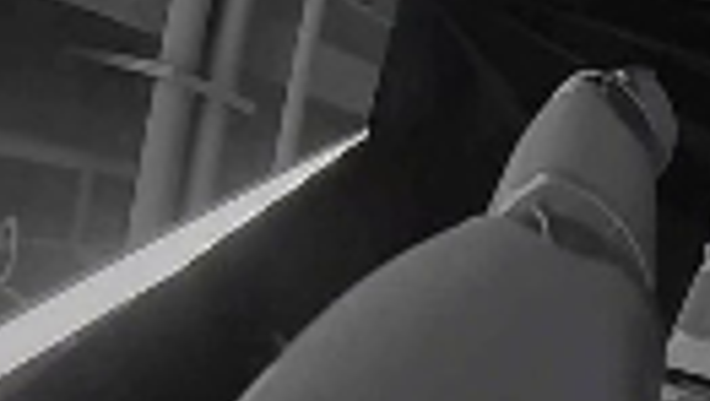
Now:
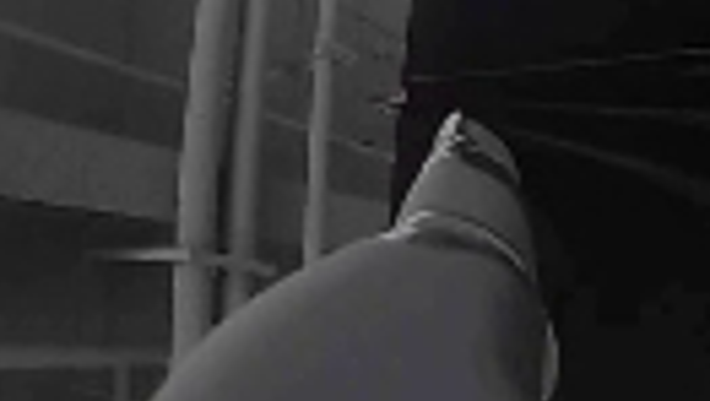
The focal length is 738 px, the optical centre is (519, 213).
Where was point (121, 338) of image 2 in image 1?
[91, 142]
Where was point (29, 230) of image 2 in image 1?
[13, 14]
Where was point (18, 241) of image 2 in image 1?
[1, 22]
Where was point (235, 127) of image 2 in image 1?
out of view
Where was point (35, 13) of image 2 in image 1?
out of view
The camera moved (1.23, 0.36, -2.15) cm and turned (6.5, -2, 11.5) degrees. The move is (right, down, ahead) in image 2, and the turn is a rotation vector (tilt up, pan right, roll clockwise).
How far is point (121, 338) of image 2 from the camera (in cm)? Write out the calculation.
Match in image 1: (91, 142)
Lens distortion: too large to triangulate
Estimated depth ≈ 219.5 cm
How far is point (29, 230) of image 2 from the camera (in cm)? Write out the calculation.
Match in image 1: (13, 14)
Lens distortion: too large to triangulate
Estimated depth ≈ 195.7 cm
